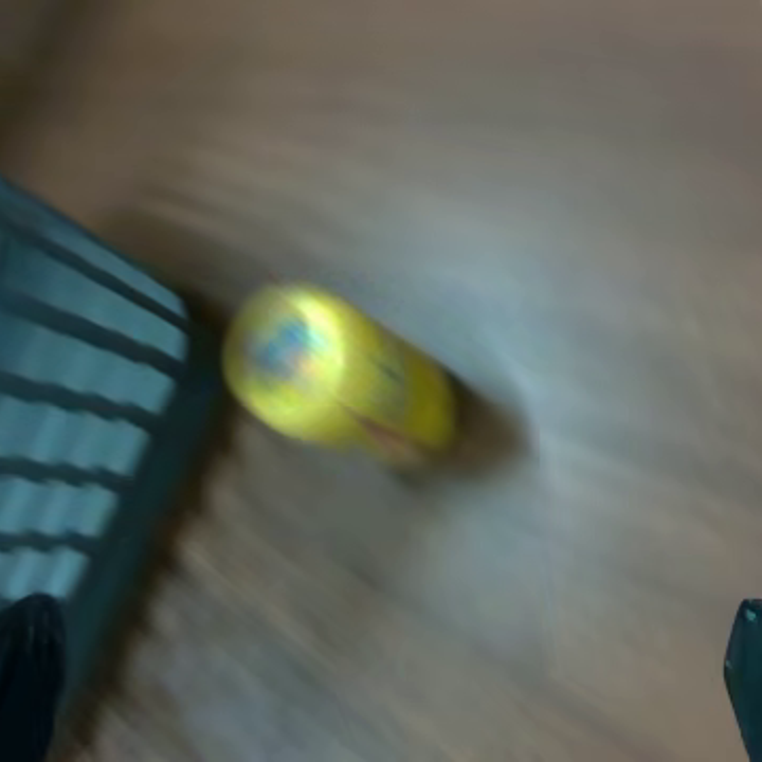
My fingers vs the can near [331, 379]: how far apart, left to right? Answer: From here, 2.5 centimetres to the left.
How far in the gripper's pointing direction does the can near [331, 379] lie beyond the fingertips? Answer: 15.2 centimetres more.
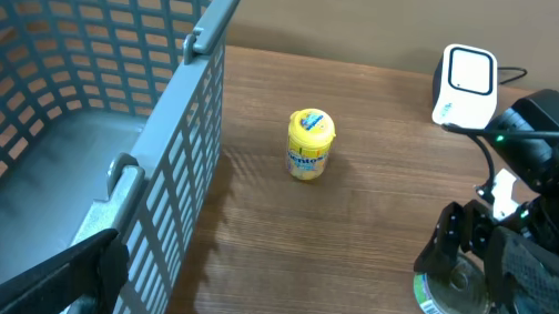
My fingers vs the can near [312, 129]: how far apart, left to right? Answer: From here, 0.7 centimetres to the right.
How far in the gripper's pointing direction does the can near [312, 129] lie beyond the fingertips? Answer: 31.6 centimetres more.
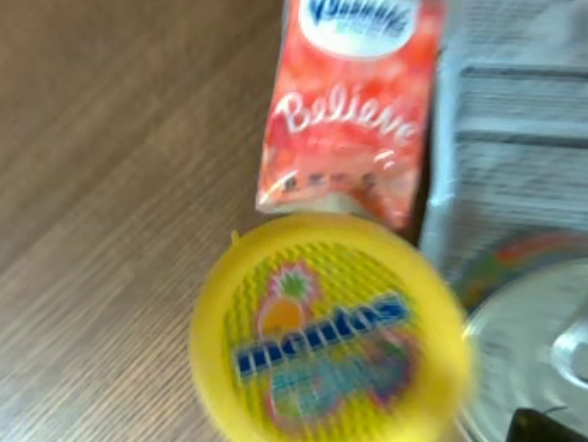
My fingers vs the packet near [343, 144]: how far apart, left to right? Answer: From here, 3.2 centimetres to the right.
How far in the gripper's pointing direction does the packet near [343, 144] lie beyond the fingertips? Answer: 9.4 centimetres more.
